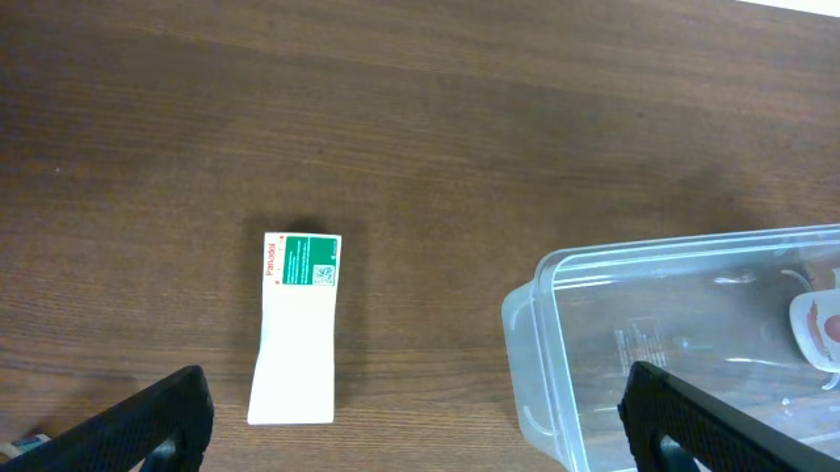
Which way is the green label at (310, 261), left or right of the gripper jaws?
left

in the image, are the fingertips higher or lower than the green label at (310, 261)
lower

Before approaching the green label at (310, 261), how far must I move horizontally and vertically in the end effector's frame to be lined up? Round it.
left: 3 inches; down: 3 inches

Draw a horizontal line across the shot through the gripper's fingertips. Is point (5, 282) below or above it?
above

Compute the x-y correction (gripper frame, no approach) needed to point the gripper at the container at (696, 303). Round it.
right: 9 inches; down: 5 inches

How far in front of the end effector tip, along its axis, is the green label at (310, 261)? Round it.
7 inches

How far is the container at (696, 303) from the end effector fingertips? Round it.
14 inches

